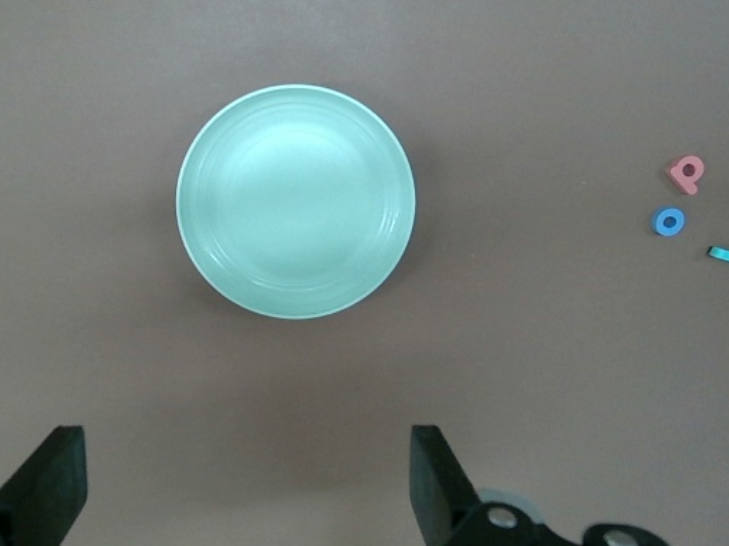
* **the green plate at pixel <296, 202> in-plane TCP correction:** Right 2 cm, then up 6 cm.
* **gripper advance to level with the green plate at pixel <296, 202>:** 32 cm.
